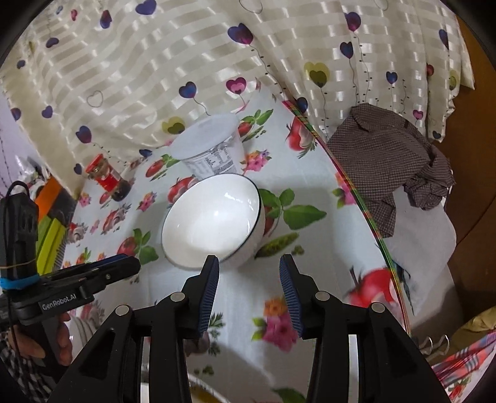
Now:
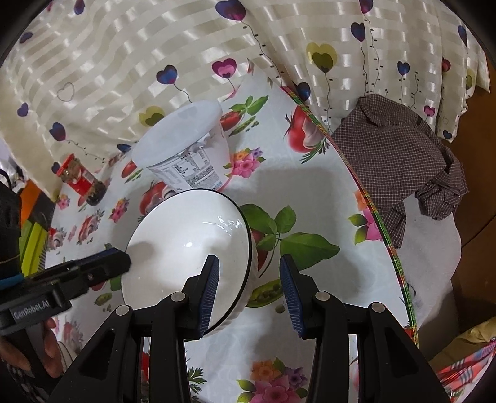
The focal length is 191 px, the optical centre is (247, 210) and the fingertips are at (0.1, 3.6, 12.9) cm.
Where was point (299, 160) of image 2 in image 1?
[297, 156]
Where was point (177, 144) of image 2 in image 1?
[209, 141]
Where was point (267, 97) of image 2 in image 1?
[272, 110]
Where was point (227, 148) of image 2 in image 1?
[243, 149]
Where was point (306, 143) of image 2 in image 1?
[301, 144]
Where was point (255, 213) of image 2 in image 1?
[264, 194]
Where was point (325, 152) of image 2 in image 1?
[315, 149]
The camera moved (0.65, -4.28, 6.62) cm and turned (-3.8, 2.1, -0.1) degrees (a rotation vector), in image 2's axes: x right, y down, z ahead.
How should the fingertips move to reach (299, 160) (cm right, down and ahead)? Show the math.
Same point in image 1: (297, 156)
Lens distortion: too large to triangulate
Depth by eye: about 20.2 cm
Right of the camera: about 5.9 cm
Down from the camera: about -5.6 cm
From the fingertips = (right, down, depth) - fingertips = (5.9, -5.6, 20.2) - (0.1, 3.6, 12.9) = (5.8, -9.2, 7.3) cm
Between the fingers? no
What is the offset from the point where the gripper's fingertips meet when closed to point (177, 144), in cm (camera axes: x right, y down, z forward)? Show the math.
Same point in image 1: (209, 141)
Lens distortion: too large to triangulate
Depth by eye: about 16.1 cm
Right of the camera: about -6.5 cm
Down from the camera: about -6.2 cm
From the fingertips = (right, down, depth) - fingertips = (-6.5, -6.2, 16.1) - (0.1, 3.6, 12.9) = (-6.6, -9.8, 3.2) cm
Between the fingers? no
